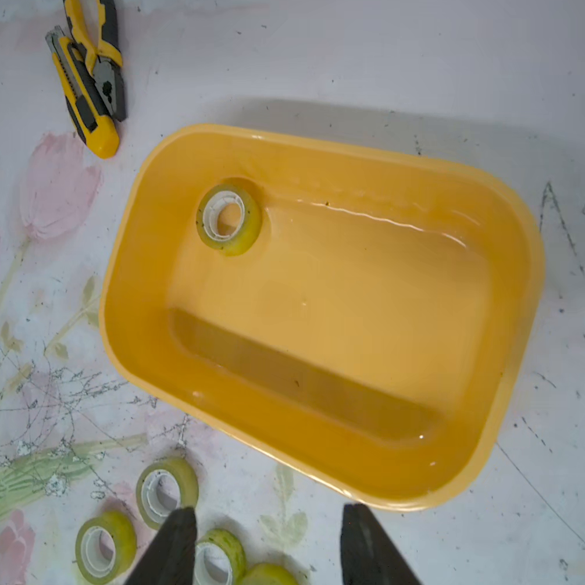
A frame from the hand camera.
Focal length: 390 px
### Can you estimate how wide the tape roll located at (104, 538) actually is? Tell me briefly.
Somewhere near 5.1cm.

